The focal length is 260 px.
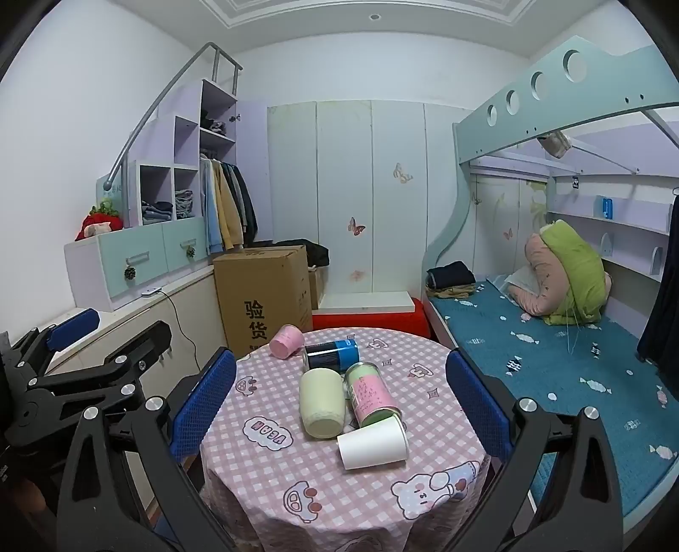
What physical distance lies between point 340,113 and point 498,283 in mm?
1732

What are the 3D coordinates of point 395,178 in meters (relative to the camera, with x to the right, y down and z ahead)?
(0.402, -0.695, 1.754)

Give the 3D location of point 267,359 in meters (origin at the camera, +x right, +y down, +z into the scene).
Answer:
(-0.174, 0.201, 0.602)

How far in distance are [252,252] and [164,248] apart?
486mm

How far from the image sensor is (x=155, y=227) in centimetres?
94.4

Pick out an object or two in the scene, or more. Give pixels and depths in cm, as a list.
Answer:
- pink cup (287, 341): 59.6 cm
- black-and-blue can (333, 355): 51.7 cm
- cream cup (321, 401): 36.3 cm
- green-and-pink cup (371, 393): 37.5 cm
- white paper cup (374, 442): 29.0 cm
- pink checked cloth (297, 467): 30.1 cm

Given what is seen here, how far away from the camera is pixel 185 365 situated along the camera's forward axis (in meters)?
0.997

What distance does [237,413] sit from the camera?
16.10 inches

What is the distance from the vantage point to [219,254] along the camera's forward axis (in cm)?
144.2

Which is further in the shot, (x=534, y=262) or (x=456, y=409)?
(x=534, y=262)

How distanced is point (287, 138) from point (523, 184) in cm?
188.0

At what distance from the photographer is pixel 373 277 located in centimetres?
195.4

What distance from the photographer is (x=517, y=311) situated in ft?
4.404

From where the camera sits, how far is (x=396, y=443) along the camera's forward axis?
0.928ft

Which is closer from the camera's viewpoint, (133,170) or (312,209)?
(133,170)

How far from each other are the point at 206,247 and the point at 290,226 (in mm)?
693

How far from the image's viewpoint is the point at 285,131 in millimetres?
1714

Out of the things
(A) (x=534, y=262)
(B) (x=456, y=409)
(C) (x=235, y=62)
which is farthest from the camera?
(C) (x=235, y=62)
